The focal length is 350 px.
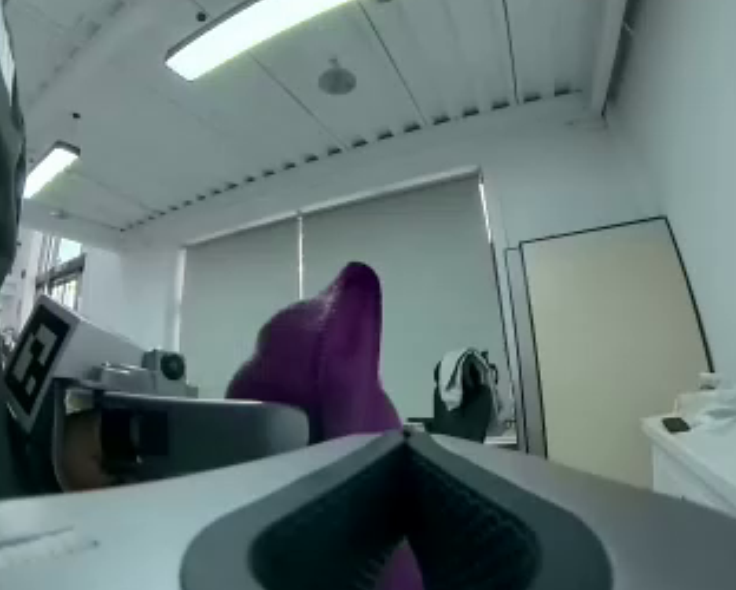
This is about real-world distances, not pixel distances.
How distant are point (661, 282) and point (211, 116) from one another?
3166 mm

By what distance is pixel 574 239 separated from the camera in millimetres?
1876

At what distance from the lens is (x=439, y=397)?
74.84 inches

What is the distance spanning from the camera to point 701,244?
1.29m

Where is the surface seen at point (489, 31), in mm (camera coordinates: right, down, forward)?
(676, -1536, 1679)

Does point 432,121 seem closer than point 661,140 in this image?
No

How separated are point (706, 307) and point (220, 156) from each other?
365.2cm

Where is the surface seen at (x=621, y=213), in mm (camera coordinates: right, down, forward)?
(1734, -539, 2039)

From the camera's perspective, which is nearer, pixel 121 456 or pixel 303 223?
pixel 121 456

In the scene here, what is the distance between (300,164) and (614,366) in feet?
9.69

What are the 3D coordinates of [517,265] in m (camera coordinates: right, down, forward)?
(0.990, -0.187, 2.224)

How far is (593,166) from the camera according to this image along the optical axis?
7.079 feet

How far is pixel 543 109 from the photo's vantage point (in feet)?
7.43

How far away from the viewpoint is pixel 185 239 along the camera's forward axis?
3.98m

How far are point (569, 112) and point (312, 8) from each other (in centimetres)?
201.0

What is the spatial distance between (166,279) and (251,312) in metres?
1.27

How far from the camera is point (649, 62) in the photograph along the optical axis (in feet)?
4.27

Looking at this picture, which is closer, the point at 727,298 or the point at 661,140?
the point at 727,298

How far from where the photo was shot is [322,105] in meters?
2.37

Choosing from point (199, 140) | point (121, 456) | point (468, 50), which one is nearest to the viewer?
point (121, 456)

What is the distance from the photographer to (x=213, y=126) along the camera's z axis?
98.92 inches

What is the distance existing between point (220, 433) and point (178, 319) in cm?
443.2

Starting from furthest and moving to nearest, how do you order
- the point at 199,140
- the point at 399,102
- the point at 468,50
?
the point at 199,140
the point at 399,102
the point at 468,50
